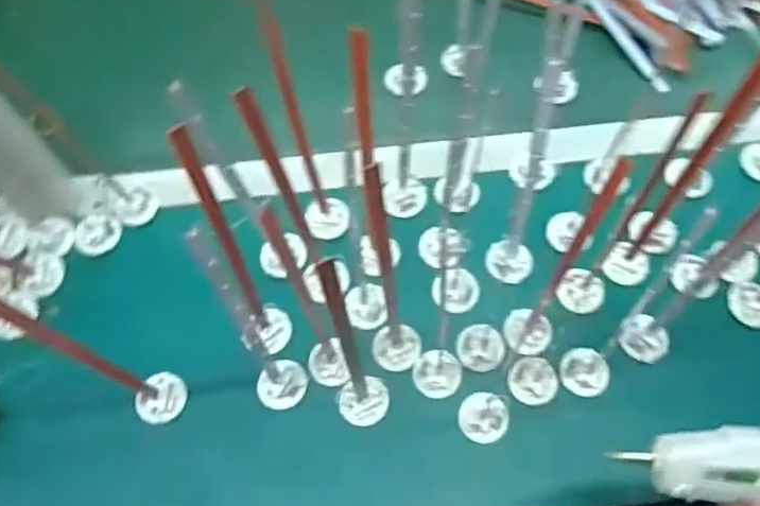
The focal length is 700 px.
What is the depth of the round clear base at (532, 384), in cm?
57.1
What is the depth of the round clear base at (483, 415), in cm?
56.1
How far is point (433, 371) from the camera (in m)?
0.569
